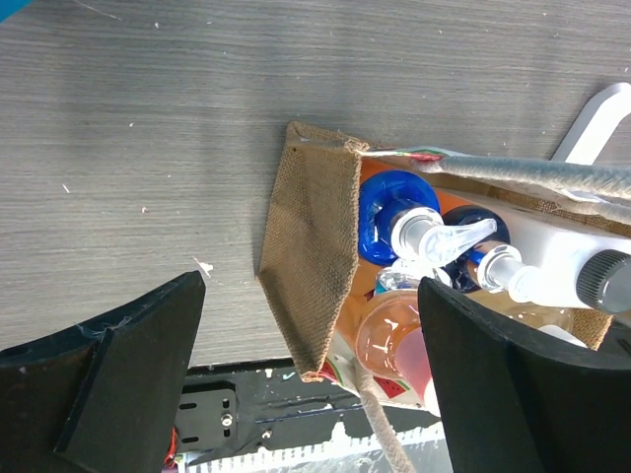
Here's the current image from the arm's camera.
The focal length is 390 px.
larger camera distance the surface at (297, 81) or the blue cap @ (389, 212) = the surface at (297, 81)
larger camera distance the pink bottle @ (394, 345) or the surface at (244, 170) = the surface at (244, 170)
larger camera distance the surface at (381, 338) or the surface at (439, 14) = the surface at (439, 14)
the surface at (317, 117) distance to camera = 320 millimetres
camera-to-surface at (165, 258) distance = 324 millimetres
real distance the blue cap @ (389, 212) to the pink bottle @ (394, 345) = 67 millimetres
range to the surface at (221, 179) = 316 millimetres
